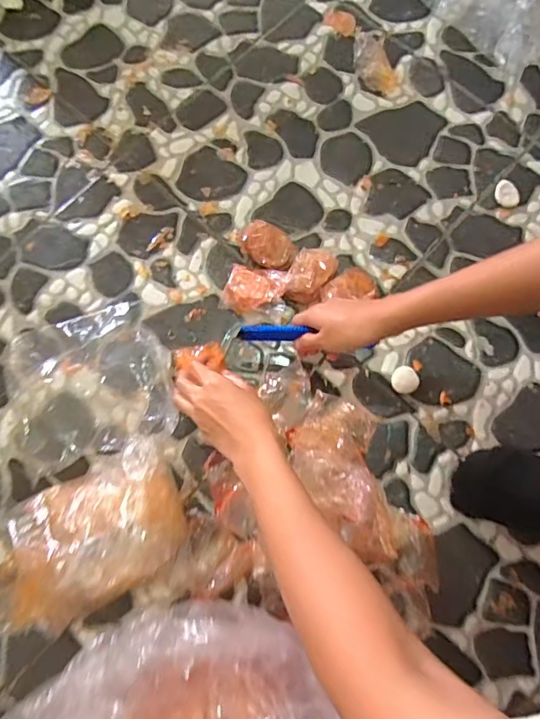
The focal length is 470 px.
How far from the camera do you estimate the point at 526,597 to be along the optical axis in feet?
1.64

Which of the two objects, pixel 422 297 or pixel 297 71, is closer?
pixel 422 297

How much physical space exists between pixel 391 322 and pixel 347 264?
0.749 ft

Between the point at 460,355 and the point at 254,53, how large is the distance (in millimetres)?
515

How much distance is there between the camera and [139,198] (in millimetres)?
623

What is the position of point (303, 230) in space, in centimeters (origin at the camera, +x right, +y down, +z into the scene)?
(4.4, -17.0, 61.7)

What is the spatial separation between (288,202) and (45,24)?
452 mm

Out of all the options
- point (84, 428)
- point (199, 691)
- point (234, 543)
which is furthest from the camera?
point (84, 428)

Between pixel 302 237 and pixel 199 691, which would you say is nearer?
pixel 199 691

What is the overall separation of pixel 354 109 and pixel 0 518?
692 millimetres

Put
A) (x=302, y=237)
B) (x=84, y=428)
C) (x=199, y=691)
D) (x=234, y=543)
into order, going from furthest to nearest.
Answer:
1. (x=302, y=237)
2. (x=84, y=428)
3. (x=234, y=543)
4. (x=199, y=691)

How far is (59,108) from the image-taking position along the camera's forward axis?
654 mm

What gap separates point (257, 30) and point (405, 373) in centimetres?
54.1

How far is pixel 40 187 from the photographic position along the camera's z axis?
628 mm

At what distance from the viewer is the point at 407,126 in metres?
0.65

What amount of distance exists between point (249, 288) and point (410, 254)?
8.44 inches

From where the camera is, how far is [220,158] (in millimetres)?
638

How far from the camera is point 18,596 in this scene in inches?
17.15

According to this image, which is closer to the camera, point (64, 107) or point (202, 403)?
point (202, 403)

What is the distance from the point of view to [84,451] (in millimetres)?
551

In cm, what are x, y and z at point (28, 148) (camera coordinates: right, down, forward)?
(-33.1, -29.0, 64.1)

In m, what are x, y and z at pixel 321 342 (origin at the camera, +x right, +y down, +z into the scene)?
(0.049, -0.016, 0.443)

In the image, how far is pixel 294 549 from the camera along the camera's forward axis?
30.0 cm
